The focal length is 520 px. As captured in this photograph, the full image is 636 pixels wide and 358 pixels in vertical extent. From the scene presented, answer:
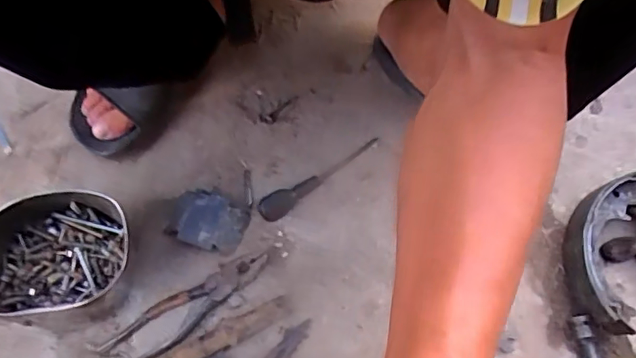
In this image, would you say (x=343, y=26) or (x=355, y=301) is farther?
(x=343, y=26)

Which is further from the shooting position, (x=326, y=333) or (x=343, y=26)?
(x=343, y=26)

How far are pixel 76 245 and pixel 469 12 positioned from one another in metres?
0.452

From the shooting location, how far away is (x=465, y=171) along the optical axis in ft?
0.889

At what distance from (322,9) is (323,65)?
0.085m

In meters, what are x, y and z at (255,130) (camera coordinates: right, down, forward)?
(-0.080, -0.061, 0.657)

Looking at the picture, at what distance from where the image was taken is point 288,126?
0.658 m

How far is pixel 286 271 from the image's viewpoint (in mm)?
585

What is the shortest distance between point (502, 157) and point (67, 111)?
0.549m

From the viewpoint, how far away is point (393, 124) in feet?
2.211

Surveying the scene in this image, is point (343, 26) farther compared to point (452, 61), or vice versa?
point (343, 26)

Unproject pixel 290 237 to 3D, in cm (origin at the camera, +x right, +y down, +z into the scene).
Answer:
(-3.2, 6.7, 60.0)

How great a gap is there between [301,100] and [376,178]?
0.141m

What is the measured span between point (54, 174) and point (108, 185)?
65mm

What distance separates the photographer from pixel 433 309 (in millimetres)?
236

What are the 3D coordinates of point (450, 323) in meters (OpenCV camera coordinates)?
(0.058, 0.064, 0.227)

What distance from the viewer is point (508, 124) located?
0.908 ft

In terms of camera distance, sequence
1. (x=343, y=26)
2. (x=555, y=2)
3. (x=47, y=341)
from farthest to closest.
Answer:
(x=343, y=26) > (x=47, y=341) > (x=555, y=2)

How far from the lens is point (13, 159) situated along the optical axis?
0.608 meters

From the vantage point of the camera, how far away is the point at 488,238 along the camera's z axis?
24.6 centimetres

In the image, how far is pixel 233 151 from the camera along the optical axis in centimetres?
64.3

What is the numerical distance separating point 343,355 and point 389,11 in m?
0.418

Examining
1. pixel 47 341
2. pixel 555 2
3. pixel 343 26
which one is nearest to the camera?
pixel 555 2
